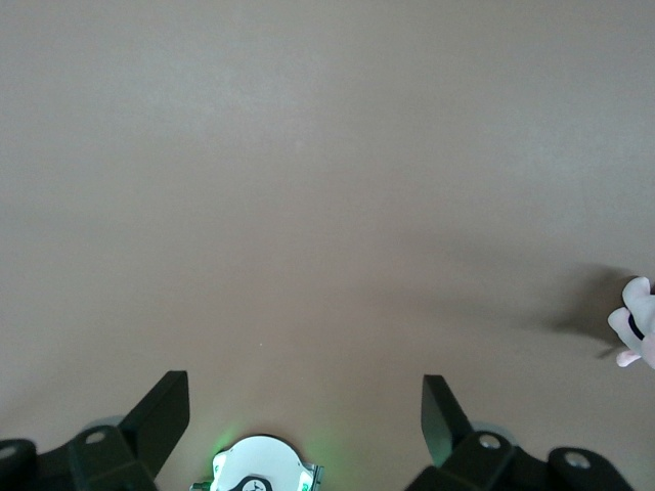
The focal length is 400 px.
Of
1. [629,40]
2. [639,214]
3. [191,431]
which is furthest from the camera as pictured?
[191,431]

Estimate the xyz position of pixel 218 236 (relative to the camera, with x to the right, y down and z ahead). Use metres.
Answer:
(-0.178, -0.021, 0.629)

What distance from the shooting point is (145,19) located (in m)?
0.571

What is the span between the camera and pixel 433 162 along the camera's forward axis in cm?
58.9

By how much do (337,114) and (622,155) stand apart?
1.382 feet

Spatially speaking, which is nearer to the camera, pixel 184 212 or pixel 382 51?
pixel 382 51

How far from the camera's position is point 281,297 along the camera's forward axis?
643mm

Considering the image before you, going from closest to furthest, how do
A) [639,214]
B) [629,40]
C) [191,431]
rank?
[629,40]
[639,214]
[191,431]

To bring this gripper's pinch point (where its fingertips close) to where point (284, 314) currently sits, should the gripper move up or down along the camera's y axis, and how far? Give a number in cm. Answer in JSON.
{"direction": "down", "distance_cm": 4.4}

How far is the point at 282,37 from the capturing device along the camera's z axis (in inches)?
22.27

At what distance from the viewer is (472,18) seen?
546mm

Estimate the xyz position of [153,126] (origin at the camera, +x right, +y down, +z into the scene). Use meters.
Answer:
(-0.271, -0.188, 0.601)

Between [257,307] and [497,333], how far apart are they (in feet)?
1.290

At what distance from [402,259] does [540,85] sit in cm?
31.7

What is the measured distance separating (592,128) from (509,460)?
2.028 feet

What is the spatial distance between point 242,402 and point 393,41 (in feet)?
2.054

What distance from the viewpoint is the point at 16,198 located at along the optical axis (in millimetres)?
636

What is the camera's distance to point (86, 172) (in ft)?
2.039

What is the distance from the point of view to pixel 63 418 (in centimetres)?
72.0

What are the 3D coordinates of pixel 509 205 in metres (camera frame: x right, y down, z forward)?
(0.270, -0.068, 0.597)

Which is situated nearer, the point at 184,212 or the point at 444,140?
the point at 444,140

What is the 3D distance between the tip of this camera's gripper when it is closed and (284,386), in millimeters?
546

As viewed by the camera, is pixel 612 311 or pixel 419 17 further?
pixel 612 311

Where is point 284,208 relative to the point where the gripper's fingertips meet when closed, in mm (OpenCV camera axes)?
(-62, -127, 450)

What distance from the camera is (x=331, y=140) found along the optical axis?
0.590m

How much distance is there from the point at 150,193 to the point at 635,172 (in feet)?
2.403

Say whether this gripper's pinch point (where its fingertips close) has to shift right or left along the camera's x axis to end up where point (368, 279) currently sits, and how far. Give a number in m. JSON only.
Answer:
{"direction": "right", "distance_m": 0.071}
